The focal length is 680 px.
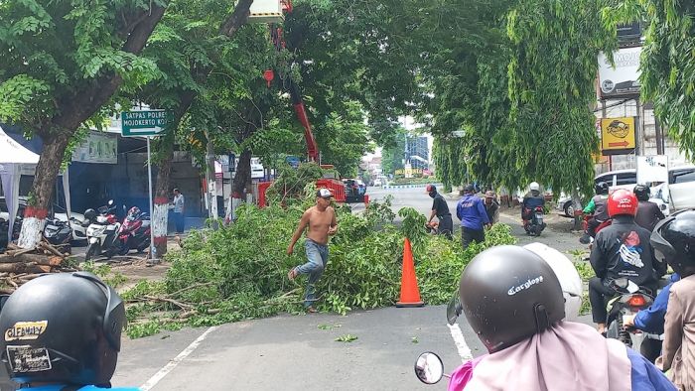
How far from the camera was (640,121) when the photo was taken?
1251 inches

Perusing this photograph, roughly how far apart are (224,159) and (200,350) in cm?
2719

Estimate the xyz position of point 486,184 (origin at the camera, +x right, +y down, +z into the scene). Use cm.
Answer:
(552, -45, 2689)

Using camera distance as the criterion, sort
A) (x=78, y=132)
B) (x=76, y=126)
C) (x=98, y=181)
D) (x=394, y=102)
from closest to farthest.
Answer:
(x=76, y=126), (x=78, y=132), (x=394, y=102), (x=98, y=181)

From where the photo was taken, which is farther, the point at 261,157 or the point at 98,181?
the point at 98,181

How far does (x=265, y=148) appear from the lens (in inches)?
731

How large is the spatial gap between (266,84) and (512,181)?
10.1 meters

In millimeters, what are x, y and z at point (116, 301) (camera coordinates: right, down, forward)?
(-795, 364, 2340)

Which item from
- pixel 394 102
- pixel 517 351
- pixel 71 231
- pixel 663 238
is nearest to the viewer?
pixel 517 351

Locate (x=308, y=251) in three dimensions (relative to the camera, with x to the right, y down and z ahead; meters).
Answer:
(-0.58, 0.83, 10.07)

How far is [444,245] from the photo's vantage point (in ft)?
45.3

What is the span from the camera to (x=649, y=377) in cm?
197

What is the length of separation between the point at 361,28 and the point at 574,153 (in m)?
7.89

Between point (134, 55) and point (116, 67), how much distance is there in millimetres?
884

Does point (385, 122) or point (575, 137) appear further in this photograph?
point (385, 122)

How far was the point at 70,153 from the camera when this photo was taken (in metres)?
15.3

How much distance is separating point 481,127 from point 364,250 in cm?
1453

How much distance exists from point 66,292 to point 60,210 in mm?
22133

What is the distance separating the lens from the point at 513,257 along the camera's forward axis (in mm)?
2123

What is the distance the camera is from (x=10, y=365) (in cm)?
213

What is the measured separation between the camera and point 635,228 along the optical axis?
5699 mm

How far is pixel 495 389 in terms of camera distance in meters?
1.90
